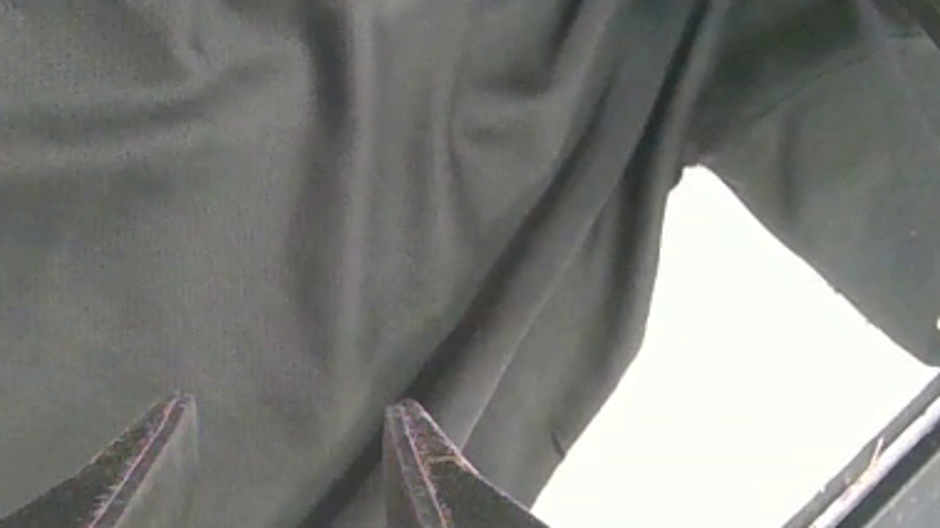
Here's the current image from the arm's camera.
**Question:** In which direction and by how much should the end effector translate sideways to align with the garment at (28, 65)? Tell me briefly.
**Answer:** 5.5 cm to the left, approximately.

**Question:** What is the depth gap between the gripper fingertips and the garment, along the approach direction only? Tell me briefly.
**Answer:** 8.4 cm more.

